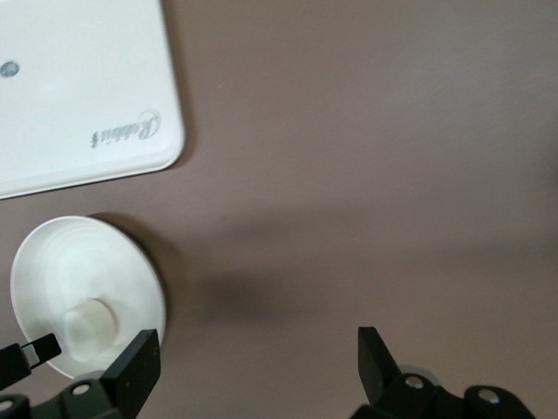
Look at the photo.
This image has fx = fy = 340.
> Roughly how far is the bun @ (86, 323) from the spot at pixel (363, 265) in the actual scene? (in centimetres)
31cm.
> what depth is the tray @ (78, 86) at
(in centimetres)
35cm.
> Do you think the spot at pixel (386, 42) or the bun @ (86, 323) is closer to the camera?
The spot at pixel (386, 42).
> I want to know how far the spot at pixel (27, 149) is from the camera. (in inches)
15in.
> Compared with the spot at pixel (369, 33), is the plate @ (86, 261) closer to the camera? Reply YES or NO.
NO.
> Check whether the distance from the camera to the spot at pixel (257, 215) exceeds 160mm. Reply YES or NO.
YES.
